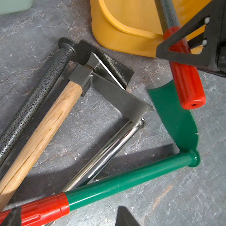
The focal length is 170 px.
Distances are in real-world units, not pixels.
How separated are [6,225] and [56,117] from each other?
0.171 meters

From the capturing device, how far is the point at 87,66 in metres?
0.263

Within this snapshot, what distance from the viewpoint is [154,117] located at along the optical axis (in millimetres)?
348

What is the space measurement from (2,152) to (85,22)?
263 millimetres

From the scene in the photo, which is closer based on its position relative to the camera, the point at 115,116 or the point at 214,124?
the point at 115,116

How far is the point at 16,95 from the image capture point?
235mm

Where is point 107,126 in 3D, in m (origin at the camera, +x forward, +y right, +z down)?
(0.297, -0.012, 0.021)

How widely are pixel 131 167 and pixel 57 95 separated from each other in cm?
16.6

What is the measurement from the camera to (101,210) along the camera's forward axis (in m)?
0.255

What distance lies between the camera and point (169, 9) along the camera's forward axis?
301mm

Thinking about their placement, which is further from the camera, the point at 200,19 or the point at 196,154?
the point at 196,154

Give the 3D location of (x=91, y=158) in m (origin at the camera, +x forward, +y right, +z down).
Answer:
(0.268, -0.036, 0.067)

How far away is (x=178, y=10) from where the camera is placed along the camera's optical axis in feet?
1.369

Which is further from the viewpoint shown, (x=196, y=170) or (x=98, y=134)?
(x=196, y=170)

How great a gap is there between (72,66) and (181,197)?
0.929 ft

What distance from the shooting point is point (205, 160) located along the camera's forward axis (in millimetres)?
375

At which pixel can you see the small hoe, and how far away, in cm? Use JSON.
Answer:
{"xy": [188, 82], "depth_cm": 24.4}

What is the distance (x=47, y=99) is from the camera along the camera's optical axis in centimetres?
25.6
